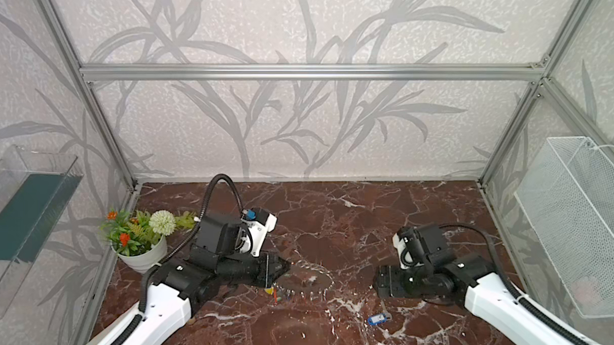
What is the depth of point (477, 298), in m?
0.552
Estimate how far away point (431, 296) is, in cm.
75.9
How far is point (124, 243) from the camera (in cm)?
90.4
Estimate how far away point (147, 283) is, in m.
0.543
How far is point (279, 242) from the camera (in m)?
1.085
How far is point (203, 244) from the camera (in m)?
0.601
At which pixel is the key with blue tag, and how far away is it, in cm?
(381, 318), 92.6 cm
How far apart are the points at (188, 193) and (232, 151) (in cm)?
20.1
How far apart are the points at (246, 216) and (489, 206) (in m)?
0.910
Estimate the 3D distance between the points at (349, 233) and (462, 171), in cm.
49.0
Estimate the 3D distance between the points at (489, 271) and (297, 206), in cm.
67.5
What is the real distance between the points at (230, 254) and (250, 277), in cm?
7.1
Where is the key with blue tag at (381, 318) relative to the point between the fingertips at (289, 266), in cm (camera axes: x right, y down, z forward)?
22.6, 15.2, 15.7
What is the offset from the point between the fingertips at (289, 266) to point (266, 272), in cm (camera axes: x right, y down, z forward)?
-3.9, -0.3, -10.2
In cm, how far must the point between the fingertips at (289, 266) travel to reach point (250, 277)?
11.8
